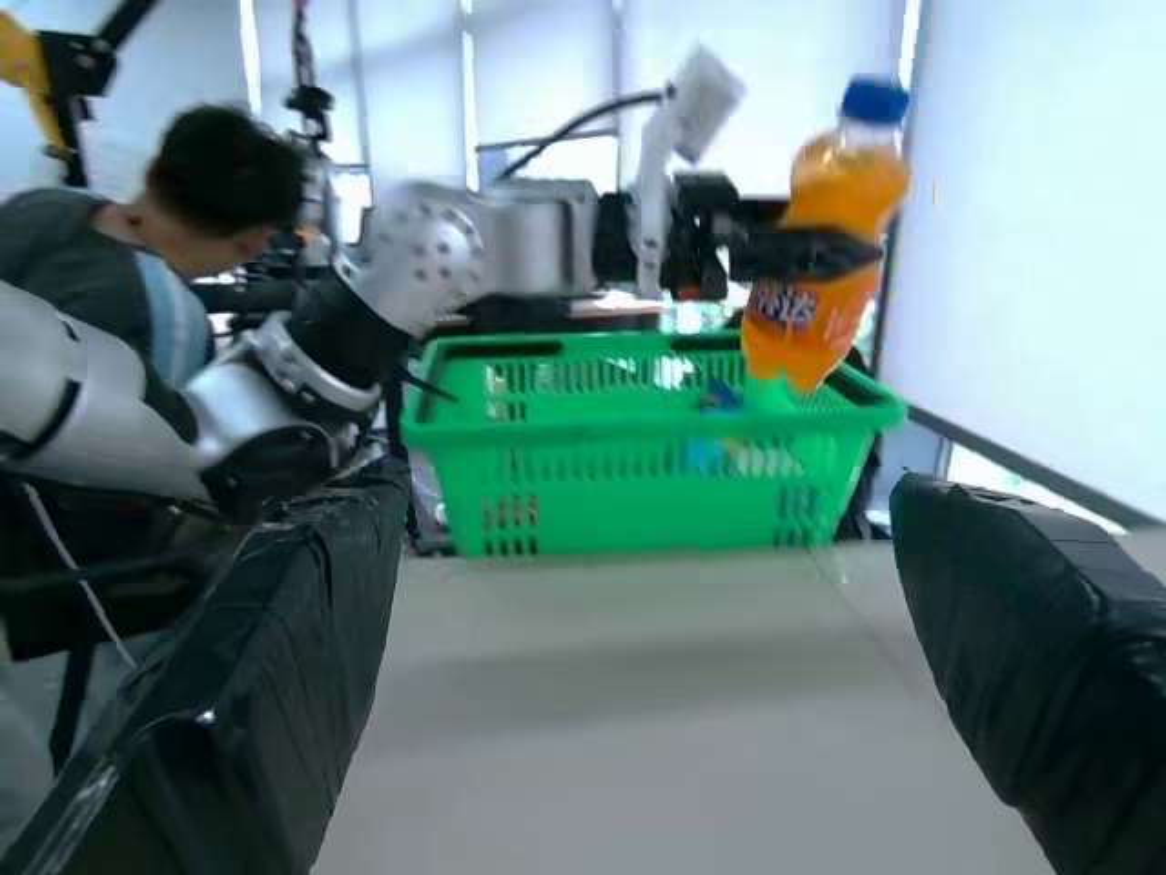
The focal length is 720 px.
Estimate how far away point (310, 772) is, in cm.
6.8
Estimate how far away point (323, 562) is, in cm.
7.2
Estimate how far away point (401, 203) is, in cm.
35.3
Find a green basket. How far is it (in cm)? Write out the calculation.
Pixel: (638, 449)
Endpoints: (411, 447), (881, 435)
Apparent span = √((881 - 411)² + (447 - 435)²) = 470 px
Real span ≈ 37.6 cm
Distance = focal length × real span / apparent span = 720 × 37.6 / 470 = 57.6 cm
